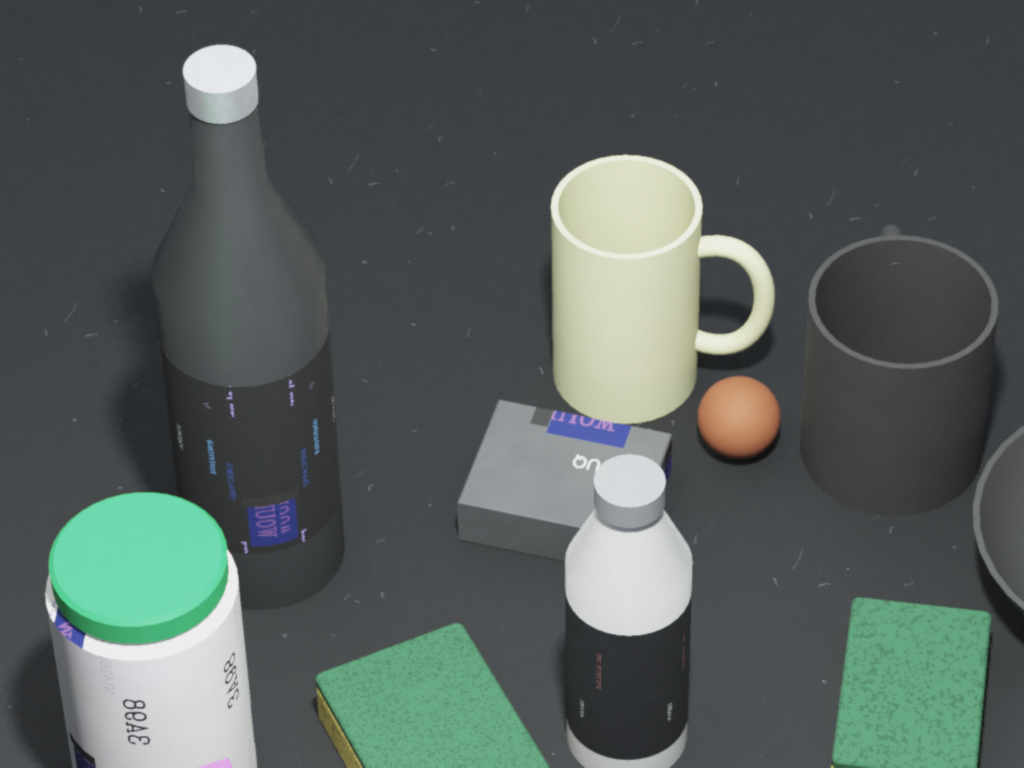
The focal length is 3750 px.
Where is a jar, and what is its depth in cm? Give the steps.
Position in the image: (149, 637)
Edges: (53, 644), (242, 625)
Size in pixels = sqrt((242 - 53)^2 + (644 - 625)^2) = 190 px
True size ≈ 8.0 cm
Depth = focal length * true size / size in pixels = 3750 * 8.0 / 190 = 157.9 cm
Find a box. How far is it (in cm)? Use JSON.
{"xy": [544, 476], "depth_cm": 176.8}
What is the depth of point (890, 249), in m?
1.776
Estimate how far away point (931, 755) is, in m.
1.653
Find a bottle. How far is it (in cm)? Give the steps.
Position in the image: (628, 624)
Edges: (565, 611), (690, 611)
Size in pixels = 690 - 565 = 125 px
True size ≈ 5.4 cm
Depth = focal length * true size / size in pixels = 3750 * 5.4 / 125 = 162.0 cm
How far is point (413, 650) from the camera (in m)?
1.693
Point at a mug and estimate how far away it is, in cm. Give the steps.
Position in the image: (637, 299)
Edges: (662, 162), (664, 414)
Size in pixels = sqrt((664 - 662)^2 + (414 - 162)^2) = 252 px
True size ≈ 12.6 cm
Depth = focal length * true size / size in pixels = 3750 * 12.6 / 252 = 187.5 cm
